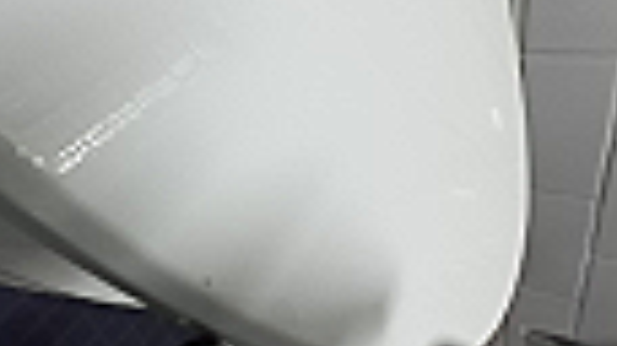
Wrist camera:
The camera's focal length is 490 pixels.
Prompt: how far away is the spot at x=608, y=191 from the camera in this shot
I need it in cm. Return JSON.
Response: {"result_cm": 49.0}

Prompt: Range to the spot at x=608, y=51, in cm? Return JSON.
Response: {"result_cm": 41.6}

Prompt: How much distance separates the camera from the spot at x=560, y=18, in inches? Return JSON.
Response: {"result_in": 16.3}

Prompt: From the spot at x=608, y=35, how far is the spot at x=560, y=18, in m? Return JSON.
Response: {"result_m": 0.040}

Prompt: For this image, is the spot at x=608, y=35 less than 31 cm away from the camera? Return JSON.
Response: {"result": false}

